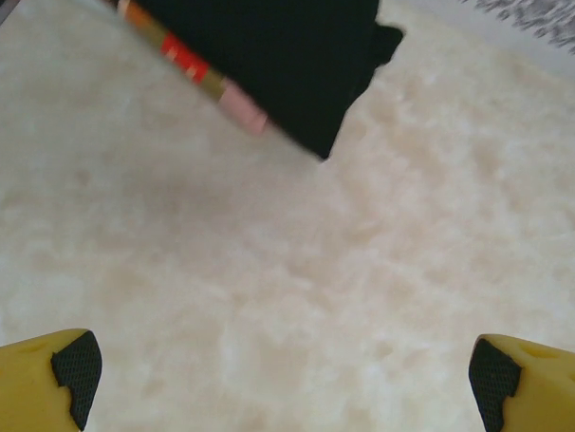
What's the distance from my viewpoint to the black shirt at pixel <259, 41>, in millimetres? 301 mm
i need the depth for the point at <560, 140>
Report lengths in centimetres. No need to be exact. 49 cm
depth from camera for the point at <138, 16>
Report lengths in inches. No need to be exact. 11 in
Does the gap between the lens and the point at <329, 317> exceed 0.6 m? no
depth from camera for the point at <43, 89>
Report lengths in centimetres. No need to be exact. 29 cm
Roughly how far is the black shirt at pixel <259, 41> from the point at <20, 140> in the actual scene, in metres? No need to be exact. 0.20 m
